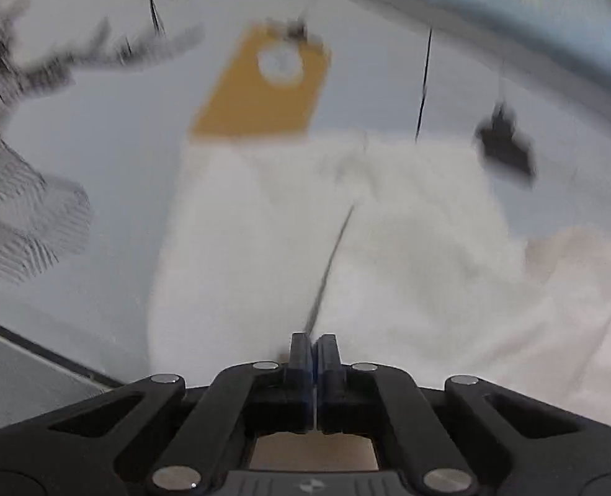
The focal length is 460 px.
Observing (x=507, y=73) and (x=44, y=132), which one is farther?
(x=507, y=73)

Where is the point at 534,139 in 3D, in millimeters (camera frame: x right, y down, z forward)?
(176, -83, 320)

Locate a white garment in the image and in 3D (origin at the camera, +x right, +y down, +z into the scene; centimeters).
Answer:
(365, 246), at (2.8, -0.1, 21.8)

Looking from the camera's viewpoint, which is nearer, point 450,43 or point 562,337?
point 562,337

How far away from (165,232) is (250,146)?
0.060m

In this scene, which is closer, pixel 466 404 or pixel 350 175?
pixel 466 404

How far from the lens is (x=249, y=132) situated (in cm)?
25.3

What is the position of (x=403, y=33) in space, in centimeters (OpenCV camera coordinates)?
(7.6, -16.7, 32.9)

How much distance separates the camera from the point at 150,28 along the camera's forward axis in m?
0.267

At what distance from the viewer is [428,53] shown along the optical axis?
327 millimetres

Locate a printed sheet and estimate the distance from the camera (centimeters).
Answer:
(80, 116), 23.0 centimeters

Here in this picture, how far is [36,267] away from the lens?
193 mm

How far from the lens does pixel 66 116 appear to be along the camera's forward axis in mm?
228

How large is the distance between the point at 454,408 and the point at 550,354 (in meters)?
0.172

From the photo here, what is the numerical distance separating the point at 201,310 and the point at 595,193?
310 mm

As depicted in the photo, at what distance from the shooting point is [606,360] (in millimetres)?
249

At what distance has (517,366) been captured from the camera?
21.2cm

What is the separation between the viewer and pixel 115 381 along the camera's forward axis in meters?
0.184

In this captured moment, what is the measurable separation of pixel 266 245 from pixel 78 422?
0.139 m
